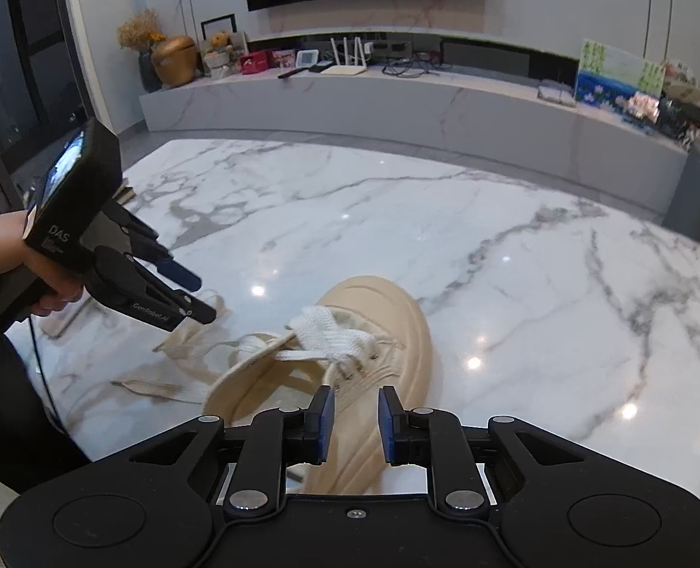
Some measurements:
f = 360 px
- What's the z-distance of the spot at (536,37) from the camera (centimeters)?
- 114.6 centimeters
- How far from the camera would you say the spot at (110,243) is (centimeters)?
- 22.7 centimeters
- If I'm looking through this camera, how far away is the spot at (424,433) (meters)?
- 0.100 meters
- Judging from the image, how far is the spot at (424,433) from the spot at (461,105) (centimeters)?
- 149.1 centimeters
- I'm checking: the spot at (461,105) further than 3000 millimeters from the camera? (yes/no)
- No
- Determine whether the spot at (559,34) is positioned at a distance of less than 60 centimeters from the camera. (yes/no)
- No
